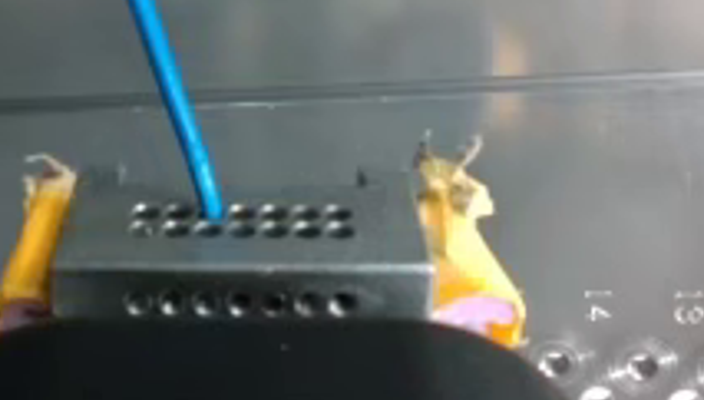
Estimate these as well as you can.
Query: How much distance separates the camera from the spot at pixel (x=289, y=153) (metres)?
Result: 0.252 m
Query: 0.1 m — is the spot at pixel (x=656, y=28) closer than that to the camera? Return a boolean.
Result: false
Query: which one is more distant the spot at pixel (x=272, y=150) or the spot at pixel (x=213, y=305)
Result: the spot at pixel (x=272, y=150)
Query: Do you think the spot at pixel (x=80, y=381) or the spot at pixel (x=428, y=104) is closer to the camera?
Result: the spot at pixel (x=80, y=381)
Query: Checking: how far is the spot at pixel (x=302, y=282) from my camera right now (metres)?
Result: 0.106 m
